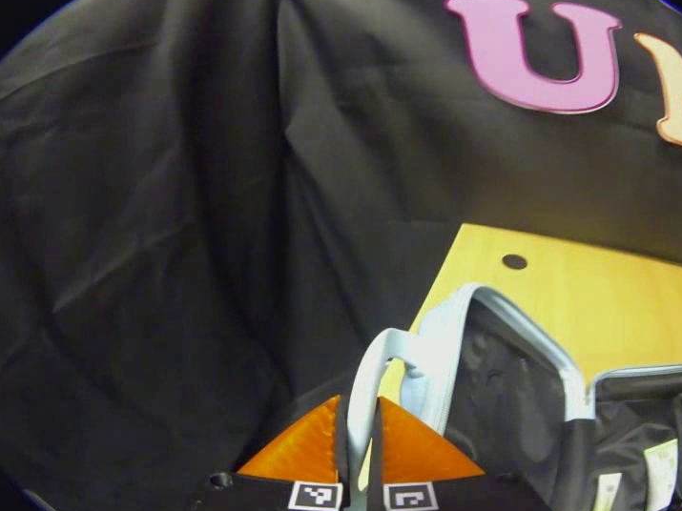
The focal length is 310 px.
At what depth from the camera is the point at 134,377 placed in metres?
0.413

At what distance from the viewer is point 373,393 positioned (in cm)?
12.3

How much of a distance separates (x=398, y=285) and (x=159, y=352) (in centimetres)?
66.1

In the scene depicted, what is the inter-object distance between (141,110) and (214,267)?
14.16 inches

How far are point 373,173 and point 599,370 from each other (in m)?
0.655

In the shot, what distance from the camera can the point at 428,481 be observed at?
5.8 cm

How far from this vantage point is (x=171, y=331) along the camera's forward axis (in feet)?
1.573

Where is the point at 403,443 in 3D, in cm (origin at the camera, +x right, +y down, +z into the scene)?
(2.1, 7.5, 8.7)

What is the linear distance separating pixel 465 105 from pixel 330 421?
0.616 meters

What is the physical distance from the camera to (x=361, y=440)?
0.325 ft

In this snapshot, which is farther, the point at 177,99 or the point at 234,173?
the point at 234,173

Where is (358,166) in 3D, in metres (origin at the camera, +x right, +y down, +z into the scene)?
(0.038, -0.241, 0.695)

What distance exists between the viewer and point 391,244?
2.636 feet

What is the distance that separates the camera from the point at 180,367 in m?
0.498

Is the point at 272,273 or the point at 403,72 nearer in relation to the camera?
the point at 403,72

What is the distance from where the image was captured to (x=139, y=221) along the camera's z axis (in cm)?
41.3

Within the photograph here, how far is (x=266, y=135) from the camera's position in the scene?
58.8 cm

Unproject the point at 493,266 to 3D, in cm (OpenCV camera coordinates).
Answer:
(31.2, 2.2, 57.1)

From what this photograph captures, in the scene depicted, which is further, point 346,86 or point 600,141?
point 346,86

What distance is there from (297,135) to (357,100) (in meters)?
0.165

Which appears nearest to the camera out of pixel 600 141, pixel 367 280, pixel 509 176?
pixel 600 141

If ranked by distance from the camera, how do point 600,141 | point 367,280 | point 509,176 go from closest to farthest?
point 600,141, point 509,176, point 367,280

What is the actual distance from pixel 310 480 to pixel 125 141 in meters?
0.528
